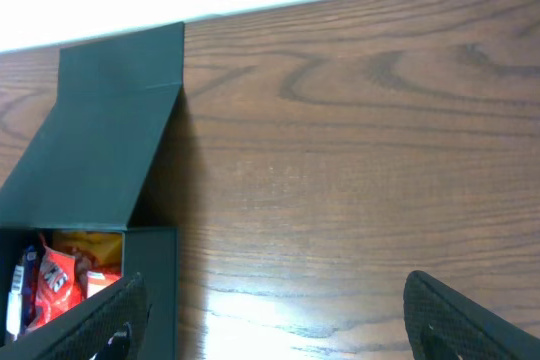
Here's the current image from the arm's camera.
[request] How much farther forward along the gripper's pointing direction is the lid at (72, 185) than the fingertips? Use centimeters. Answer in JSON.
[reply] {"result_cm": 23.0}
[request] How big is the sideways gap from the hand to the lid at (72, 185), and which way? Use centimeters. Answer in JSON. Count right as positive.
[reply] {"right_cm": -20.9}
